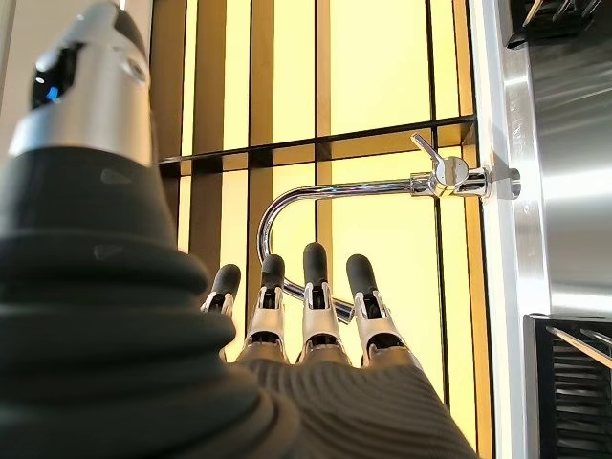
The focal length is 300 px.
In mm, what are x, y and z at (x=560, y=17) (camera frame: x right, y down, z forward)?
(329, -233, 359)

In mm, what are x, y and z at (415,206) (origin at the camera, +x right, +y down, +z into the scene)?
(262, -13, 606)

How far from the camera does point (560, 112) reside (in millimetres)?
395

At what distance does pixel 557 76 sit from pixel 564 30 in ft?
0.18

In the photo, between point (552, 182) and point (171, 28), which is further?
point (171, 28)

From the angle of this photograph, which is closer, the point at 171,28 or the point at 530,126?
the point at 530,126

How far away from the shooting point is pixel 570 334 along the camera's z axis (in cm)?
38.2

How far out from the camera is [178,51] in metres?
0.80

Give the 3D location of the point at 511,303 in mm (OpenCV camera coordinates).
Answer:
(330, 133, 445)

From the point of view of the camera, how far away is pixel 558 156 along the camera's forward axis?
397 mm

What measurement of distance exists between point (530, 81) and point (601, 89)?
0.252 feet

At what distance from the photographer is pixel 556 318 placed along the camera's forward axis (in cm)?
39.3

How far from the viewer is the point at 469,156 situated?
56.7 centimetres

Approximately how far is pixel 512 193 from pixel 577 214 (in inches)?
2.90

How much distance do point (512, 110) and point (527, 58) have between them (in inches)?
2.62

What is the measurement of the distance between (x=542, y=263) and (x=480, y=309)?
181 mm

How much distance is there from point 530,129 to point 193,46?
30.51 inches

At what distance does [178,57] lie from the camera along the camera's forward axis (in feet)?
2.61

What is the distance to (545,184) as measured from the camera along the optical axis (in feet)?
1.33

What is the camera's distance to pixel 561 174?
397mm
